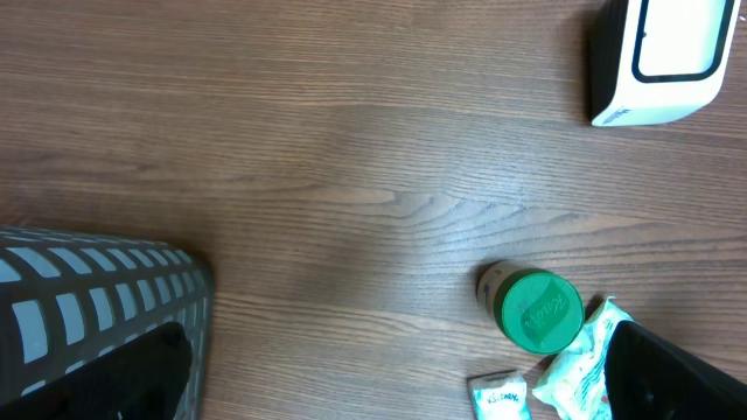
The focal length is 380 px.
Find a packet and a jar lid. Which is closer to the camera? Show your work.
Packet: pixel (496, 389), depth ≈ 35.3 cm
Jar lid: pixel (540, 309), depth ≈ 29.7 cm
Compare the depths: 29.7 < 35.3
Answer: jar lid
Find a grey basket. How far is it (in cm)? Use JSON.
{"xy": [95, 287], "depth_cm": 20.1}
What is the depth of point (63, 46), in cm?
40.6
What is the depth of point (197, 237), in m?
0.39
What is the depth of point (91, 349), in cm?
19.0
